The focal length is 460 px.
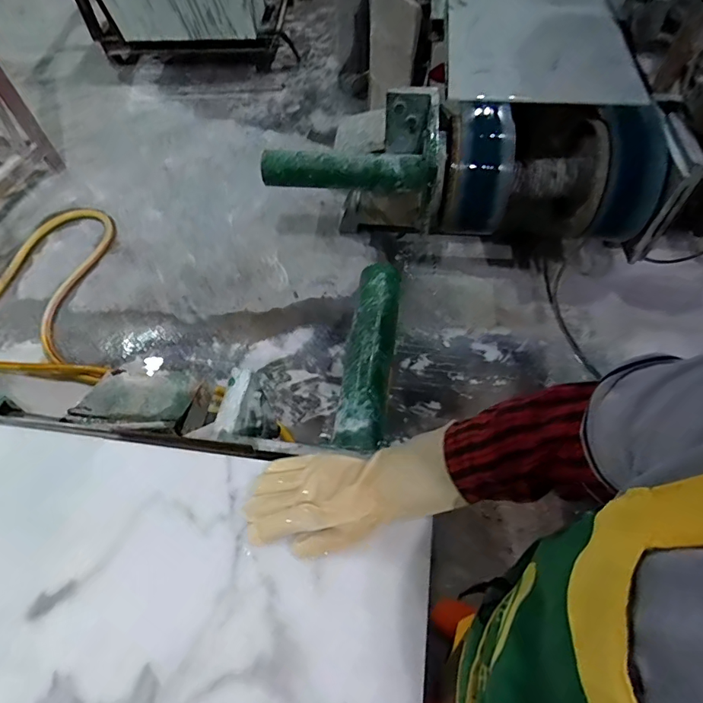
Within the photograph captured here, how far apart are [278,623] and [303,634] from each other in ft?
0.10

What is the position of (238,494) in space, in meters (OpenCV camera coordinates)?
(-0.145, 0.184, 0.586)

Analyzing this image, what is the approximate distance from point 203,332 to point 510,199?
112.0 cm

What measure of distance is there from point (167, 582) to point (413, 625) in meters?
0.29

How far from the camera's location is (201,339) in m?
1.65

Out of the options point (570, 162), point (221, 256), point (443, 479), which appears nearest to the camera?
point (443, 479)

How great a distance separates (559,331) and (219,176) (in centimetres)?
161.5

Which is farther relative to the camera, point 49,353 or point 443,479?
point 49,353

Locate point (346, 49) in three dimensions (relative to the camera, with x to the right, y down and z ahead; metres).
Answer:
(-0.026, -1.596, 2.421)

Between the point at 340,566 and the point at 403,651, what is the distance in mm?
108

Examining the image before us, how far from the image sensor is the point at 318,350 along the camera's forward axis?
63.03 inches

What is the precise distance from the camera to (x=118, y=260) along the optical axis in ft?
6.13

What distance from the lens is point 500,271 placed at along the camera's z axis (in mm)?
1753

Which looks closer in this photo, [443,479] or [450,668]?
[443,479]

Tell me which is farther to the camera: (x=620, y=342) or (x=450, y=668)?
(x=620, y=342)

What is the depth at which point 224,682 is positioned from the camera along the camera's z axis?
19.08 inches

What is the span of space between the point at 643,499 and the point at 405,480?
0.27 m

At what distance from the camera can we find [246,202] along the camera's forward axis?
202.5 cm

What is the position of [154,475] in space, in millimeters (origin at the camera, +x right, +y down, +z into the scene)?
(-261, 165, 605)

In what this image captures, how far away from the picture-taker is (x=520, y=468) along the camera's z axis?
15.48 inches

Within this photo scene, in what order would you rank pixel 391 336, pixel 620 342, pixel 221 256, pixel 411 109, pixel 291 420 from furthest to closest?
1. pixel 221 256
2. pixel 620 342
3. pixel 291 420
4. pixel 411 109
5. pixel 391 336

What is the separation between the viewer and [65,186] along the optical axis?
2.09 metres

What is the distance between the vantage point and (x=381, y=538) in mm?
534
